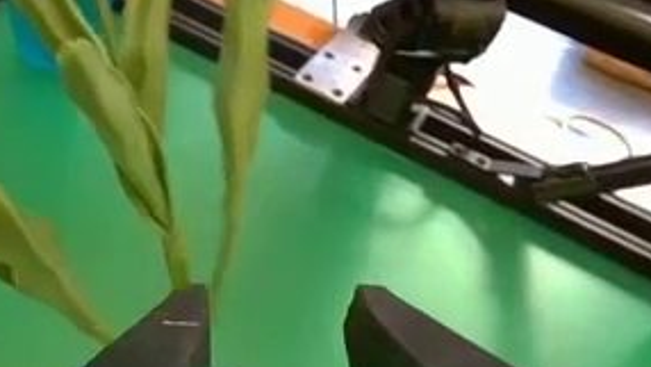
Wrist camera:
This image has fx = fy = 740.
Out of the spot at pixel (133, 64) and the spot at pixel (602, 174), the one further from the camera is the spot at pixel (602, 174).
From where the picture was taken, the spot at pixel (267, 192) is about 586 millimetres away.
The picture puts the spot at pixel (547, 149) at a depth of 719 millimetres.
